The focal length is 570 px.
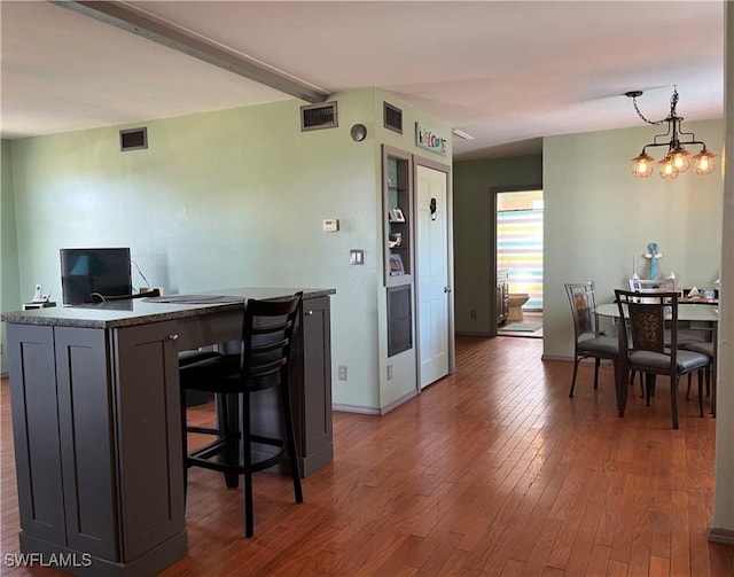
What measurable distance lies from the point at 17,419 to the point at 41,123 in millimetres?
3921

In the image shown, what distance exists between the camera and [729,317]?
239 centimetres

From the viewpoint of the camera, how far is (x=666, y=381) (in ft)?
17.7

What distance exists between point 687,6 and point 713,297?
3264 mm

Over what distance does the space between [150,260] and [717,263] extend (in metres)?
5.50

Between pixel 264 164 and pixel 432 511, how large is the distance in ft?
10.2

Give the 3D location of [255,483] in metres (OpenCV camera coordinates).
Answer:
(-0.62, 1.09, 3.19)

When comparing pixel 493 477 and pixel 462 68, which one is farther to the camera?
pixel 462 68

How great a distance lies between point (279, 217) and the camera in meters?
4.75

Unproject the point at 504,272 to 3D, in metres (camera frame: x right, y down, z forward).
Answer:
(2.45, -0.29, 10.23)

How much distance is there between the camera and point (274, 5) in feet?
9.10

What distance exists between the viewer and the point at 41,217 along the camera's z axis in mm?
6027

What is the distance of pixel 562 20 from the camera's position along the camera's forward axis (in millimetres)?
3047

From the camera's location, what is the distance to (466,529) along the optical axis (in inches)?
104

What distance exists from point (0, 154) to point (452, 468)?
572cm

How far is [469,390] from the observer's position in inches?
205

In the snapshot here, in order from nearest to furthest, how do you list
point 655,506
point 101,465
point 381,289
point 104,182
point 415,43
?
point 101,465
point 655,506
point 415,43
point 381,289
point 104,182

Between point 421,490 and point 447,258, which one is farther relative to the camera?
point 447,258

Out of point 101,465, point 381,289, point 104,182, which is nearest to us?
point 101,465

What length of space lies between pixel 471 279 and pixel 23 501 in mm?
6657

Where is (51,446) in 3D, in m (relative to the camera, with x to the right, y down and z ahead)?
(-1.27, 0.64, 2.31)

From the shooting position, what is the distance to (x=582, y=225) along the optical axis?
622 centimetres

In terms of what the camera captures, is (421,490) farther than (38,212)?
No
